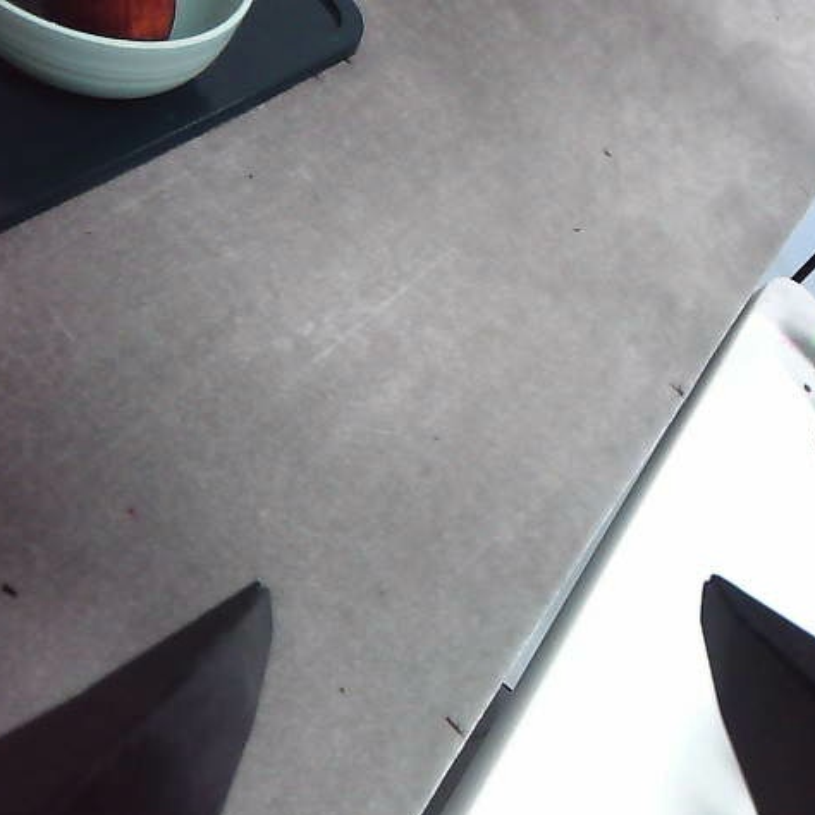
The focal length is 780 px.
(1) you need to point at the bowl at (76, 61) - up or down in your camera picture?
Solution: up
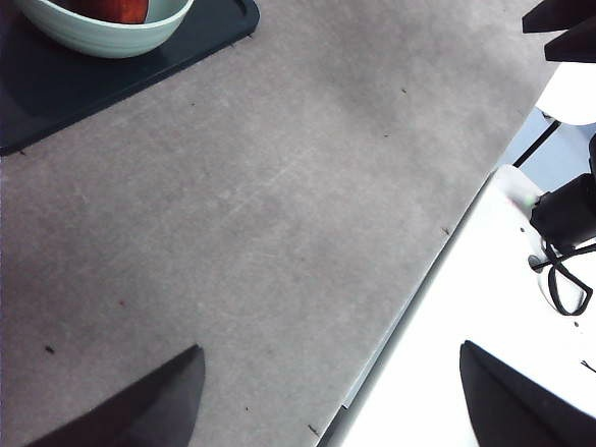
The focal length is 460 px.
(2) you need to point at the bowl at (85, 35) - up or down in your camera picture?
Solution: up
